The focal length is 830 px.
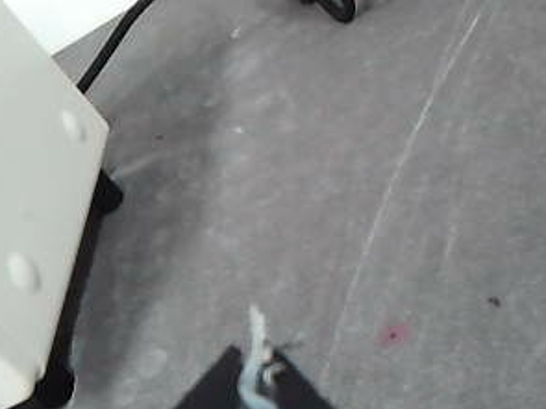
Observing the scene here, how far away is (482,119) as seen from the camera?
13.90 inches

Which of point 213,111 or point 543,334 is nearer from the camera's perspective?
point 543,334

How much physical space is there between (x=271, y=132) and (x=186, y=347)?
0.467 ft

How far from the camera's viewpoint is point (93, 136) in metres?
0.470

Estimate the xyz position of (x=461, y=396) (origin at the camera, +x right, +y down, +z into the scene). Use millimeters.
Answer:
(58, 59, 257)

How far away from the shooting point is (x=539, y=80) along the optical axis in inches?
13.79

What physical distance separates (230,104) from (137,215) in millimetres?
92

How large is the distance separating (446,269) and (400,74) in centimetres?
14.6

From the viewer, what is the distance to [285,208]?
1.266 ft

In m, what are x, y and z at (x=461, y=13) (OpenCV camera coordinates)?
(0.096, -0.097, 0.426)

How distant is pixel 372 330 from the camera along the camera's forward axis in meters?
0.298

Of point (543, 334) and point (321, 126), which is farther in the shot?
point (321, 126)

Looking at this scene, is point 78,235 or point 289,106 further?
point 289,106

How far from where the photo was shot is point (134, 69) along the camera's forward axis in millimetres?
636

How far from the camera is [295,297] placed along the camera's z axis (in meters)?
0.335

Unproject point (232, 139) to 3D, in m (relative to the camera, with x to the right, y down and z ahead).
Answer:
(-0.023, -0.036, 0.466)

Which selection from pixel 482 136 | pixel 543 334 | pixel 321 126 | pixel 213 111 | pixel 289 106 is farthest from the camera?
pixel 213 111

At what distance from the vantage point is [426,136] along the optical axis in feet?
1.200

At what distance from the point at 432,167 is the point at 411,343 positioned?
92 mm

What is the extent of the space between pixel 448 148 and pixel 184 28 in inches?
13.53

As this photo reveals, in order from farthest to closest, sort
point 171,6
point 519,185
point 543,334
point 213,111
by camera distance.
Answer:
1. point 171,6
2. point 213,111
3. point 519,185
4. point 543,334

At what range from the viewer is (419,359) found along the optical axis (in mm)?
277

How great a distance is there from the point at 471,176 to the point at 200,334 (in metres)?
0.129
